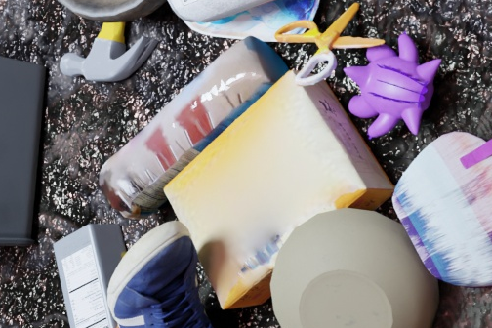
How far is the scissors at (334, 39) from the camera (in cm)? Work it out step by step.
Opposite edges: (295, 81), (384, 40)
Real size across the view ~ 9.4 cm
Apparent size = sqrt((384 - 295)**2 + (81 - 40)**2) = 98 px
Focal length ~ 900 px
Depth = focal length * real size / apparent size = 900 * 9.4 / 98 = 86.3 cm
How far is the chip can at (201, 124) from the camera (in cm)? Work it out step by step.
Opposite edges: (111, 206), (270, 46)
Real size across the view ~ 23.5 cm
Apparent size = sqrt((270 - 111)**2 + (206 - 46)**2) = 226 px
Depth = focal length * real size / apparent size = 900 * 23.5 / 226 = 93.6 cm
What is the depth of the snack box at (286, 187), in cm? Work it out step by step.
Opposite edges: (198, 258), (356, 127)
Real size across the view ~ 19.9 cm
Apparent size = sqrt((356 - 198)**2 + (258 - 127)**2) = 205 px
Depth = focal length * real size / apparent size = 900 * 19.9 / 205 = 87.4 cm
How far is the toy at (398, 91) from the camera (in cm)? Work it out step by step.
Opposite edges: (409, 35), (409, 129)
Real size across the view ~ 8.7 cm
Apparent size = 129 - 35 = 94 px
Depth = focal length * real size / apparent size = 900 * 8.7 / 94 = 83.3 cm
